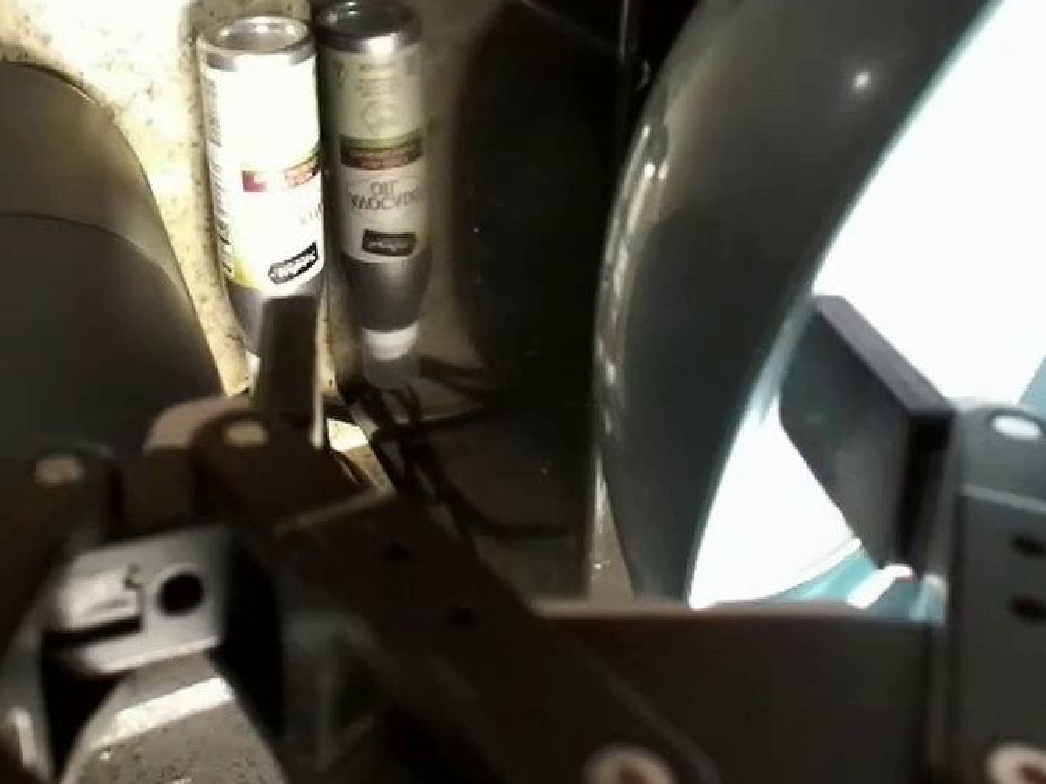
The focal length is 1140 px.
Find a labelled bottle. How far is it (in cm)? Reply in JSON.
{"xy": [254, 53], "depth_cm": 50.0}
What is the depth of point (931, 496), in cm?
12.9
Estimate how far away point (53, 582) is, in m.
0.098
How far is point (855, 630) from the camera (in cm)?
9.6
